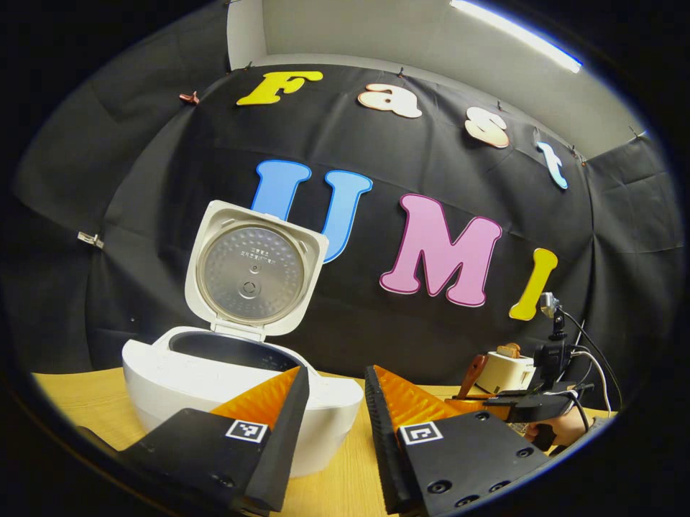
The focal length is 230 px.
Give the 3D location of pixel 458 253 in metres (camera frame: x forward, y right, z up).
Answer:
(0.604, 0.327, 0.017)

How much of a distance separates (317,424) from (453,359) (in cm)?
66.9

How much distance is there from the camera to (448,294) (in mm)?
607

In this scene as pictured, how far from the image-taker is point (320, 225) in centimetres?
59.8

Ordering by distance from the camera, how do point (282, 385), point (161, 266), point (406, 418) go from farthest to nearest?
point (161, 266), point (282, 385), point (406, 418)

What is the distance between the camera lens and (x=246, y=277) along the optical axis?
379 mm

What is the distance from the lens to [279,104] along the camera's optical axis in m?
0.632

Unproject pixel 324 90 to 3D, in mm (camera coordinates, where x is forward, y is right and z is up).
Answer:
(644, -73, 717)

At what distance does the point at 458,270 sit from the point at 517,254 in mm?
251

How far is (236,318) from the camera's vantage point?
1.220 ft

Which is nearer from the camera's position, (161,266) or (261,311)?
(261,311)

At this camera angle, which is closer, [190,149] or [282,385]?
[282,385]

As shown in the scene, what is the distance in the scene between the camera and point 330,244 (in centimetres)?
59.3

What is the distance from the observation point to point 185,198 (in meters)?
0.598

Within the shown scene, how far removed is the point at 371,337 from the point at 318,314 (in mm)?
171

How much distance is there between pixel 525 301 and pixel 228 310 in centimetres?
86.9

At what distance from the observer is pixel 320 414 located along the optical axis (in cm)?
13.4

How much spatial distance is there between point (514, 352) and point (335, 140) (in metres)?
0.978

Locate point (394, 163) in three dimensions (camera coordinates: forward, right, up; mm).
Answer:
(615, 146, 319)

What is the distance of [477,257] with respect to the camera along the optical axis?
60.4 centimetres

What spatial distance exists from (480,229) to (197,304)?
74.5cm

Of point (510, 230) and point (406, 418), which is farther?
point (510, 230)

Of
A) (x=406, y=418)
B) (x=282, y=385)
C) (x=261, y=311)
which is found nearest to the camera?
(x=406, y=418)
